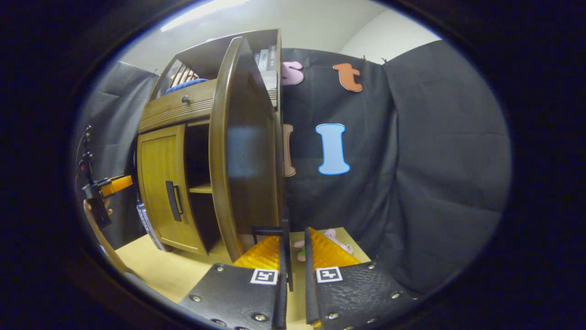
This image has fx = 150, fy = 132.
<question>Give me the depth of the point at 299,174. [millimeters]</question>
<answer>Estimated at 798 millimeters.</answer>
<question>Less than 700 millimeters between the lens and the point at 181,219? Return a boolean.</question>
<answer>True</answer>
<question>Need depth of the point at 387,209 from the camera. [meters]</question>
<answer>Around 0.843 meters.</answer>
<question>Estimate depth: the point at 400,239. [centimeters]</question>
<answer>69.3 centimeters or so.</answer>
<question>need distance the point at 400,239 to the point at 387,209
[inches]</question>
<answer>Best guess: 11.2 inches.</answer>
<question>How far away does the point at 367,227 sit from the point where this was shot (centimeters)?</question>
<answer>The camera is 85.3 centimeters from the point at 367,227.</answer>
